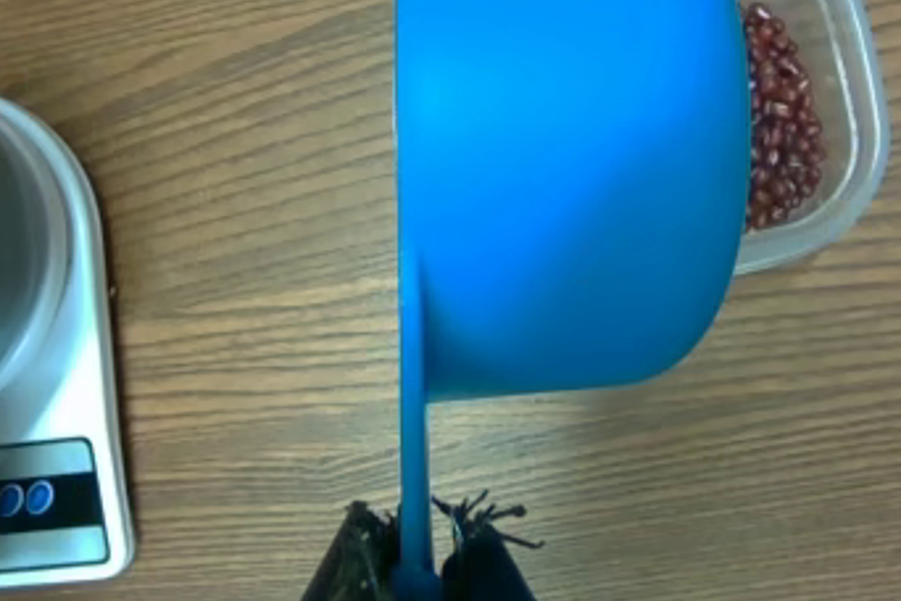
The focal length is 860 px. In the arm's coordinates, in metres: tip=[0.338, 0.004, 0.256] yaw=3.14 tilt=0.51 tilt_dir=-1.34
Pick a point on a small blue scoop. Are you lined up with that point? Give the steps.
Small blue scoop: pixel (570, 148)
Spot straight below the gripper: (528, 378)
Offset right in the picture ≈ 0.015 m
Offset up in the picture ≈ 0.045 m
Picture right, in the arm's axes = (cos(yaw), sin(yaw)) = (cos(3.14), sin(3.14)) = (-1.000, 0.002)
Picture up, in the arm's axes = (-sin(yaw), cos(yaw)) = (-0.002, -1.000)
Move = offset right × picture right + offset up × picture up = 0.015 × (-1.000, 0.002) + 0.045 × (-0.002, -1.000) = (-0.015, -0.045) m
New position = tip + move = (0.338, 0.004) + (-0.015, -0.045) = (0.323, -0.041) m
Distance to move = √((-0.015)² + (-0.045)²) = 0.047 m
Lined up (within 0.02 m)? 0.047 ≥ 0.02, so no
